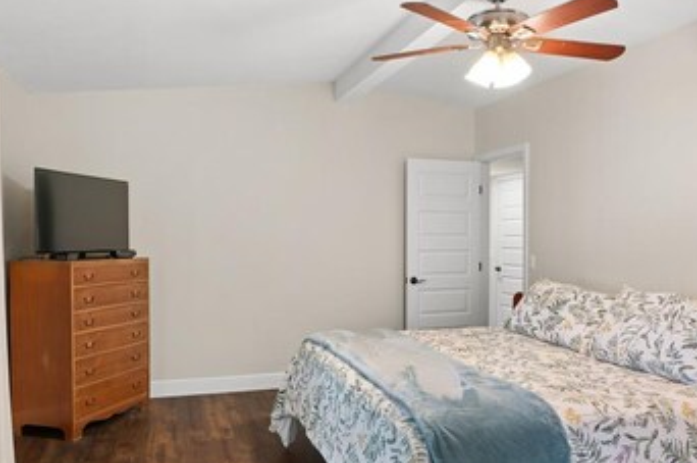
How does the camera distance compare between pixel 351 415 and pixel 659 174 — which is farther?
pixel 659 174

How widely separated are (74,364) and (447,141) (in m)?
3.64

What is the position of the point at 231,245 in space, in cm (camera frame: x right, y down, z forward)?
(-98, 12, 522)

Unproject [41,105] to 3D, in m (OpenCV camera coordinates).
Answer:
(-2.32, -0.96, 4.78)

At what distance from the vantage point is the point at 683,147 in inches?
138

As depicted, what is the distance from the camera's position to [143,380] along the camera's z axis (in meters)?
4.67

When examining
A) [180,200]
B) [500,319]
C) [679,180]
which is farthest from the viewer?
[500,319]

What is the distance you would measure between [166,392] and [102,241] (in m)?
1.37

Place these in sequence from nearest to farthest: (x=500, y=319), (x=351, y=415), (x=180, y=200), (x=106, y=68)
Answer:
(x=351, y=415) < (x=106, y=68) < (x=180, y=200) < (x=500, y=319)

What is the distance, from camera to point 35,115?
4717 millimetres

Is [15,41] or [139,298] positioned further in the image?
[139,298]

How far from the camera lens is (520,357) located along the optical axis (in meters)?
3.24

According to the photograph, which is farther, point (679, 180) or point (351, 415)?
point (679, 180)

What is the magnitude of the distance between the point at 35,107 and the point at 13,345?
5.93ft

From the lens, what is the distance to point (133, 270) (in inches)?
178

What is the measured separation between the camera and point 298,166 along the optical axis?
537cm

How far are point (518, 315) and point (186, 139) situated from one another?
2974 mm

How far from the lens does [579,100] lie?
4365 mm

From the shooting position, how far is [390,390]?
250cm

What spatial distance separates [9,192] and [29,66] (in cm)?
87

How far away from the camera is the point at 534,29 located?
2.56m

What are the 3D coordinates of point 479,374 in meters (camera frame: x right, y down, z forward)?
(0.60, 0.65, 2.81)

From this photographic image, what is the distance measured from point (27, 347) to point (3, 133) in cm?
139
